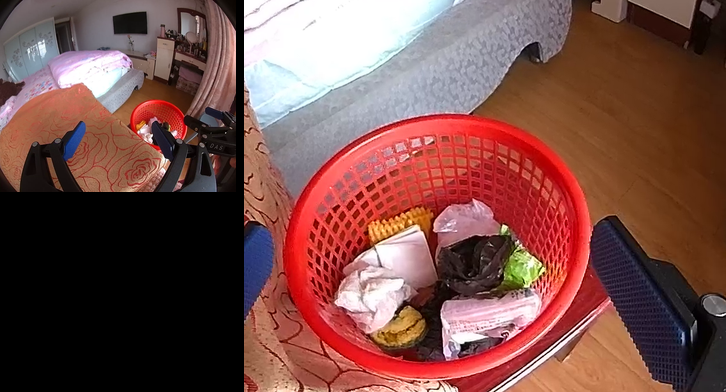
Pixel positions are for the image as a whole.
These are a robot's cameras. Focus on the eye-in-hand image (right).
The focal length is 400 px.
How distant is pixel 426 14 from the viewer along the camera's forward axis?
0.87m

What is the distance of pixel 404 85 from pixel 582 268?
72.2 cm

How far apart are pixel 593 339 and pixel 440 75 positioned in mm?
687

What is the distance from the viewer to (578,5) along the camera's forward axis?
1472 millimetres

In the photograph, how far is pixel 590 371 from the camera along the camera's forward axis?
70.1 cm

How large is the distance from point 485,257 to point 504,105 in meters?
0.90

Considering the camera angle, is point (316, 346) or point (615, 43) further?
point (615, 43)

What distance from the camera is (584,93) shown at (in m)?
1.15

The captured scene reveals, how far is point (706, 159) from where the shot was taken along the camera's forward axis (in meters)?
0.96

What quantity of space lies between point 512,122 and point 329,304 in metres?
0.90

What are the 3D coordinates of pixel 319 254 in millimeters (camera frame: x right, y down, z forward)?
(-121, 47, 276)

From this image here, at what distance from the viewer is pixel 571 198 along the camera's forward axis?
0.27 metres

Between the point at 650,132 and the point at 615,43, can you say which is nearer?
the point at 650,132

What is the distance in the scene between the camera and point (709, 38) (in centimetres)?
128.0

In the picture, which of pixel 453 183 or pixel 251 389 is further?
pixel 453 183

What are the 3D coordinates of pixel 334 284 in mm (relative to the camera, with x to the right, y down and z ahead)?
(-114, 74, 288)

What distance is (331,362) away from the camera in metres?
0.22
